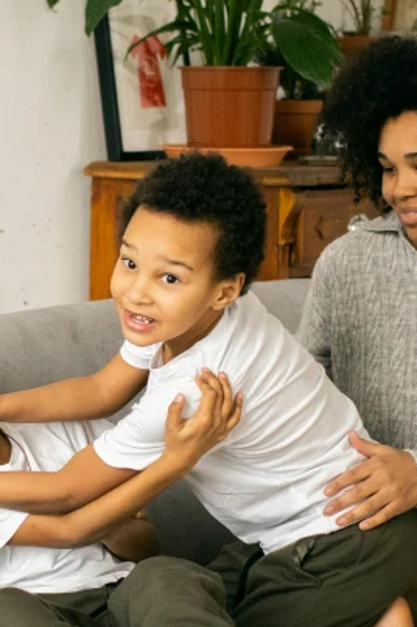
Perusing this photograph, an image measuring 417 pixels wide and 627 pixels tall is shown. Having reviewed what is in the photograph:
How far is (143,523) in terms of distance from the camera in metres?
2.06

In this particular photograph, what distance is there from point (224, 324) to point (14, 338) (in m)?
0.47

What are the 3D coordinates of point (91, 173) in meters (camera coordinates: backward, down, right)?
(-3.49, -0.34, -0.29)

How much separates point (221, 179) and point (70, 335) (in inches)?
22.2

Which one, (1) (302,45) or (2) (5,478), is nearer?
(2) (5,478)

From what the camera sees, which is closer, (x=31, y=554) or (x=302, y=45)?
(x=31, y=554)

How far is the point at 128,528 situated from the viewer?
6.66ft

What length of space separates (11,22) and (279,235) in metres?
0.81

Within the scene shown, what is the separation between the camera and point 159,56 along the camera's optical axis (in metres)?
3.62

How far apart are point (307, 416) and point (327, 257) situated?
492 millimetres

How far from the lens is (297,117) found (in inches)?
145

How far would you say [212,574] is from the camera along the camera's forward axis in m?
1.76

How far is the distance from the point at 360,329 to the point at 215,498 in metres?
0.44

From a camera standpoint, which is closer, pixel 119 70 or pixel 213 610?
pixel 213 610

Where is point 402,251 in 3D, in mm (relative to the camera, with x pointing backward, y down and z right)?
(-2178, -95, 296)

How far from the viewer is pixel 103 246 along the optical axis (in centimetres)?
352

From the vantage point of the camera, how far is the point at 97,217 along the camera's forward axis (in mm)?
3535

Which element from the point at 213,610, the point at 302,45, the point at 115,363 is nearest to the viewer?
the point at 213,610

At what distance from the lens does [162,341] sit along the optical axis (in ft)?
5.92

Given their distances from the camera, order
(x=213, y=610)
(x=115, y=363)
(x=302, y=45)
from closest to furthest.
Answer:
(x=213, y=610) → (x=115, y=363) → (x=302, y=45)

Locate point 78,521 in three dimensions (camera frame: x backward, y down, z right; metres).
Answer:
(-1.78, 0.26, -0.16)

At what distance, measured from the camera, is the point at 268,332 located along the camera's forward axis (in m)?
1.83

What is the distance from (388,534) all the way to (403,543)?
31mm
